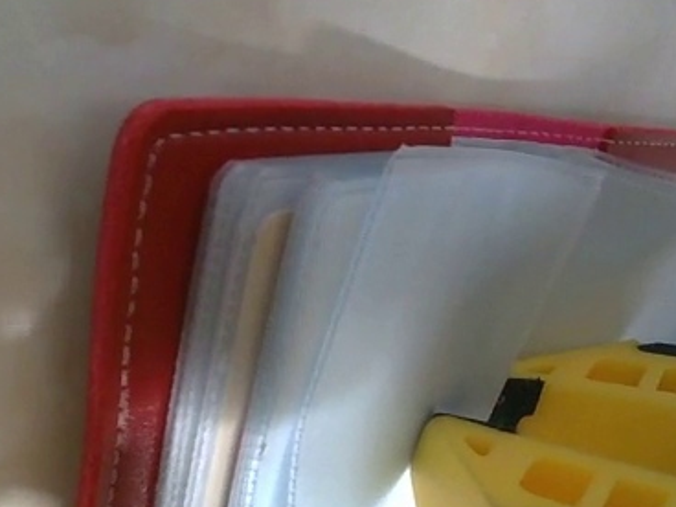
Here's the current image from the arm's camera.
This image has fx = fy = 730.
Q1. Estimate the distance between the camera and point (x=281, y=375). No need to be exact.
A1. ~94mm

Q2. How far is point (x=614, y=52) to point (x=327, y=90)? No need to be exact.
A2. ~69mm

Q3. How much distance separates the camera from point (x=289, y=90)? No need to be exact.
A3. ~94mm

Q4. How do point (x=614, y=52) and point (x=388, y=215) compare, which is closer to the camera?
A4. point (x=388, y=215)

Q5. how far away is point (x=153, y=450) from the camera in this shot
No need to be exact.
A5. ~92mm

